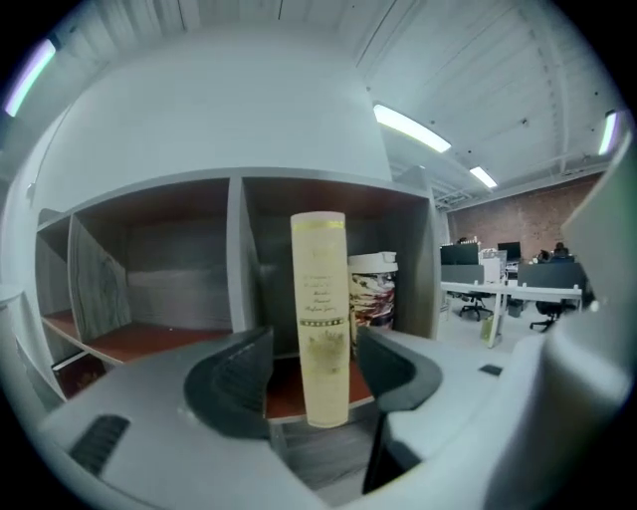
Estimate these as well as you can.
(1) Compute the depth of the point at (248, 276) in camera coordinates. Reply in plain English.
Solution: I'd say 0.149m.
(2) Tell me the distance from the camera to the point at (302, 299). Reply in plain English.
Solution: Close to 0.116m.
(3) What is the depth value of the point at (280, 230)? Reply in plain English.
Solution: Maybe 0.246m.
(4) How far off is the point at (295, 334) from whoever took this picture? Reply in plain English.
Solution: Close to 0.252m.
